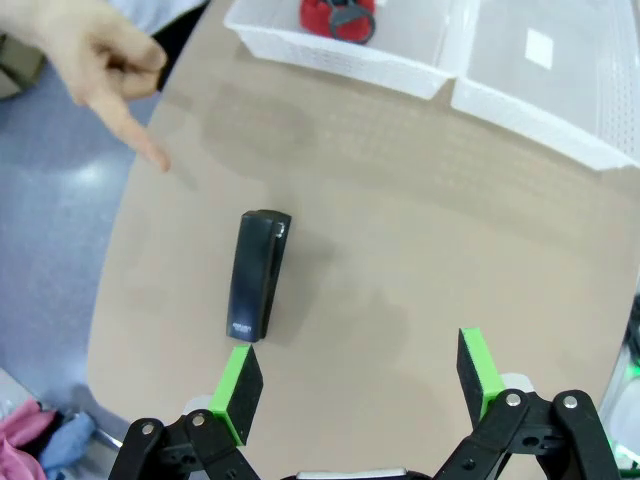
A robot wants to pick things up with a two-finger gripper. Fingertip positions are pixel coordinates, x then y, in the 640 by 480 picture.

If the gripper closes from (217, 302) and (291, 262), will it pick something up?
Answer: Yes

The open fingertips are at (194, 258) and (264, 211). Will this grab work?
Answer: No

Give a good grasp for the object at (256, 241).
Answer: [[229, 272], [283, 286]]

